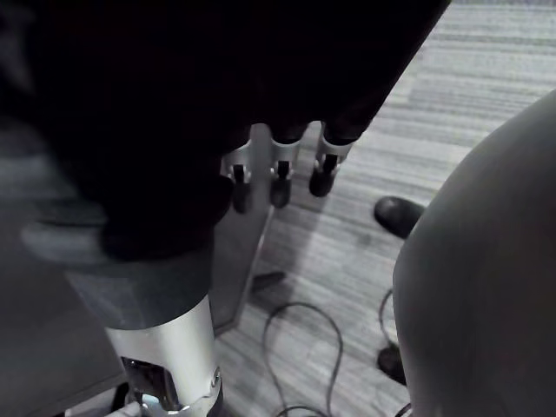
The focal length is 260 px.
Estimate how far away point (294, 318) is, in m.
0.638
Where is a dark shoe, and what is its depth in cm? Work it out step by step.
Position in the image: (396, 213)
Opposite edges: (386, 228), (405, 199)
Apparent size = sqrt((405 - 386)**2 + (228 - 199)**2) = 35 px
Physical size ~ 6.9 cm
Depth = focal length * physical size / apparent size = 260 * 6.9 / 35 = 51.3 cm
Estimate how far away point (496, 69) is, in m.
0.460
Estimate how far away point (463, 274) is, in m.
0.121
